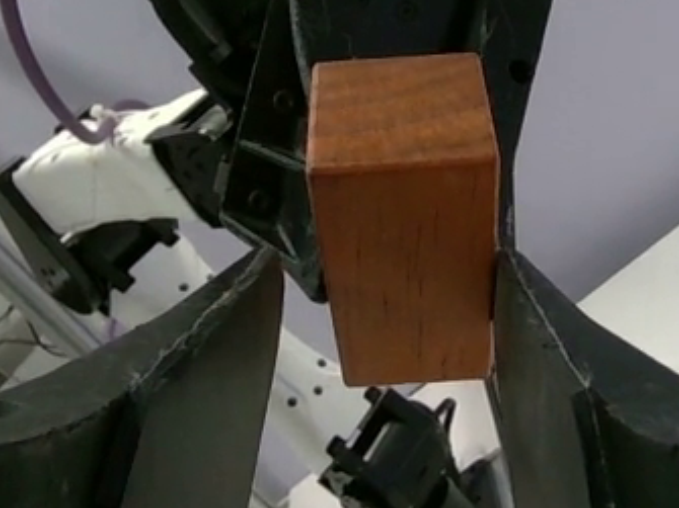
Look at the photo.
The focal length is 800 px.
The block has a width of 3.1 cm.
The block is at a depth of 13.1 cm.
